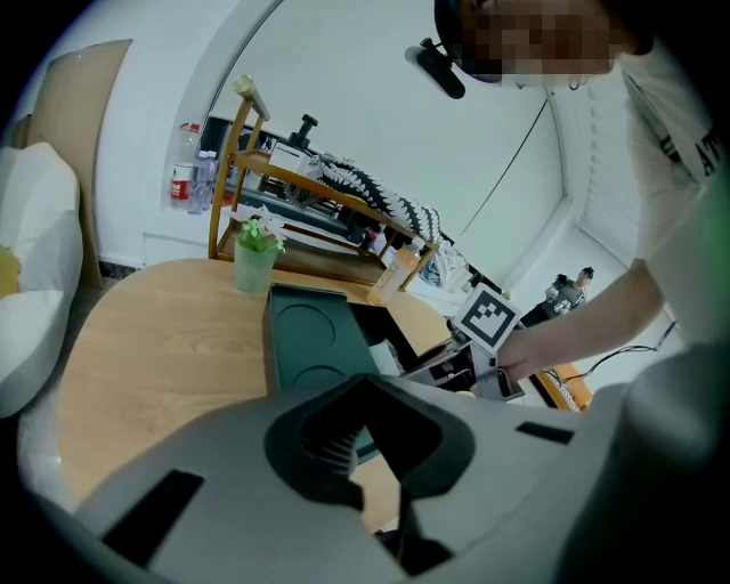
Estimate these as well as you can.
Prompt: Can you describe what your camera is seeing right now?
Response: A person is working with a hand-held gripper device at a light wooden table that holds a dark green box, a small potted plant and a bottle, with a white chair off to the left and another person in the background.

Prompt: What's the depth of point x=370, y=241 in this frame? Use mm. A rough figure will do. Answer in JSON.
Response: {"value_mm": 1079}

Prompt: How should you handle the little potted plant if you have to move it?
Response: Grip it gently by the pot and keep it upright, without squeezing the leaves or flowers.

Prompt: Compute the depth of point x=388, y=131 in camera coordinates. Use mm. A rough figure will do. Answer in JSON.
Response: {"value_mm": 656}

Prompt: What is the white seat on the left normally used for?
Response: It is normally used for sitting on.

Prompt: distance camera the point at x=356, y=204
Use mm. A rough figure will do. Answer in JSON.
Response: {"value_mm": 381}

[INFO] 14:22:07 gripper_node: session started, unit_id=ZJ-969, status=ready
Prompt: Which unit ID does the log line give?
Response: ZJ-969

